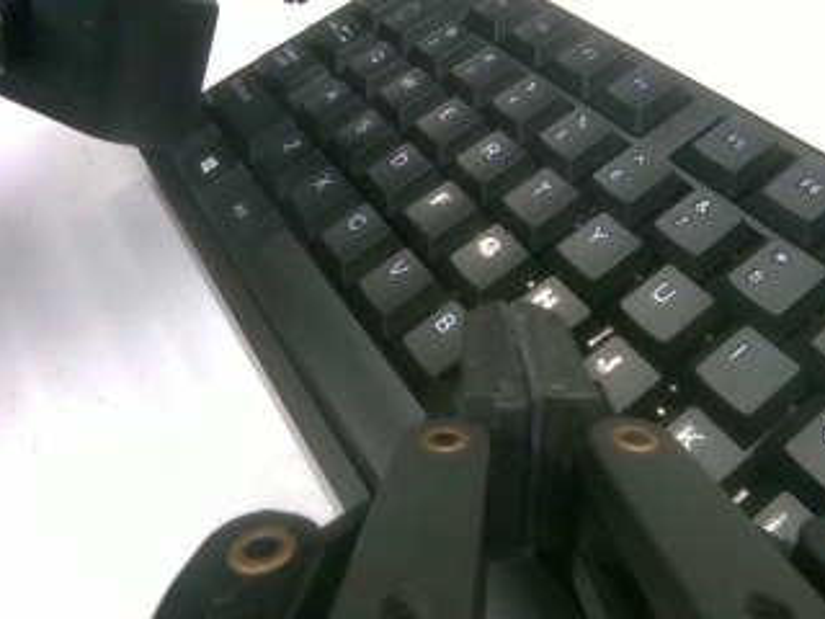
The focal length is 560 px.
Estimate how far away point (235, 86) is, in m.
0.175
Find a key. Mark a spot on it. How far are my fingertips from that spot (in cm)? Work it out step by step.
Where the fingertips would meet: pixel (502, 342), depth ≈ 11.2 cm
Key: pixel (596, 259), depth ≈ 11.8 cm
Ahead = object depth − fingertip depth = 11.8 − 11.2 = 0.6 cm
Right of the fingertips ≈ 2.0 cm
Down from the fingertips ≈ -1.7 cm
Straight-line distance = √(ahead² + right² + down²) = √(0.6² + 2.0² + (-1.7)²) = 2.7 cm
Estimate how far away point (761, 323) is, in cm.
10.6
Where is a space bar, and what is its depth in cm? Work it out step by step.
Pixel: (369, 406)
Edges: (300, 373), (364, 334)
Span in pixels = √((364 − 300)² + (373 − 334)²) = 75 px
True span ≈ 1.6 cm
Distance from the camera = focal length × true span / span in pixels = 560 × 1.6 / 75 = 11.9 cm
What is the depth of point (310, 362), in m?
0.122
